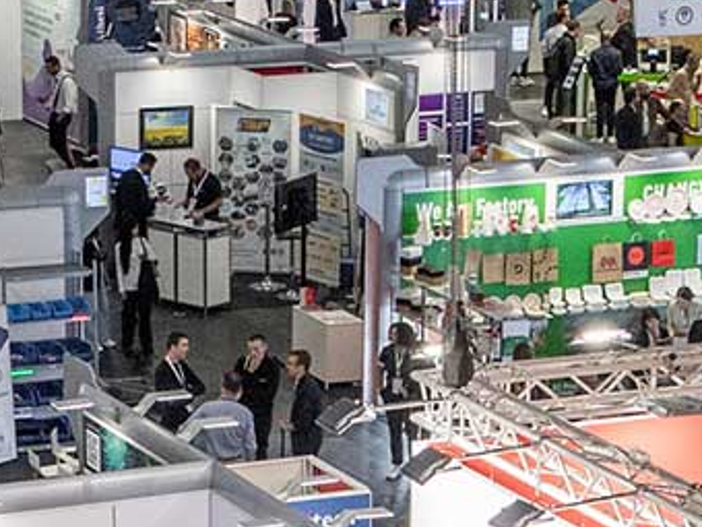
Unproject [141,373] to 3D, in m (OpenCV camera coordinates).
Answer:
(-1.22, 0.64, 19.26)

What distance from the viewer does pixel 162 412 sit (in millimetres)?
16815

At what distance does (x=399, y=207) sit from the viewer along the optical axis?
1815 cm

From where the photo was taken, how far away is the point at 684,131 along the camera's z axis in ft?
75.4

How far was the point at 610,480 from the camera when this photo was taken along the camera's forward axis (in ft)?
25.7

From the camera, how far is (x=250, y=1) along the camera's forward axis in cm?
2742

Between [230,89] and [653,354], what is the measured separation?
12557mm

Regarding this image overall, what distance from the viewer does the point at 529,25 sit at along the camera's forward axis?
2793 cm

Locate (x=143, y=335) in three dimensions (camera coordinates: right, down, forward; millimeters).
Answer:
(-1237, 432, 19669)

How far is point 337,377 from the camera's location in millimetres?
18552

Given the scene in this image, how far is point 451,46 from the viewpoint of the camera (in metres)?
20.1

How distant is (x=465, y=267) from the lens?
18.7 meters

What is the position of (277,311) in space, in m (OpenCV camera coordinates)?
(-0.46, 0.30, 20.76)
